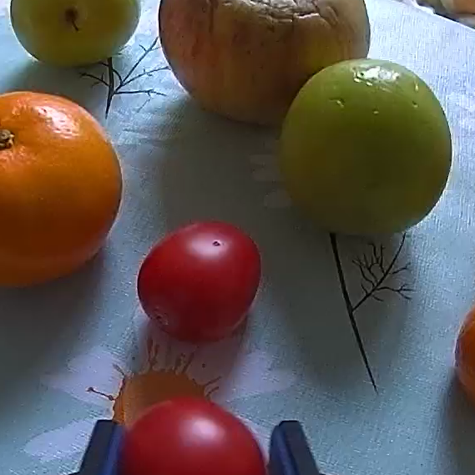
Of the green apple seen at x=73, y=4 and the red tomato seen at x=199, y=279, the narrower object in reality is the red tomato.
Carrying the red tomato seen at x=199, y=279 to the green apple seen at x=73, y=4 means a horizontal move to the left in the frame.
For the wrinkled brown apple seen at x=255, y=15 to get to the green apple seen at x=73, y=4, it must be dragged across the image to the left.
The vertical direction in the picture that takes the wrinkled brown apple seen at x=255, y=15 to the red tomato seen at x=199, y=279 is down.
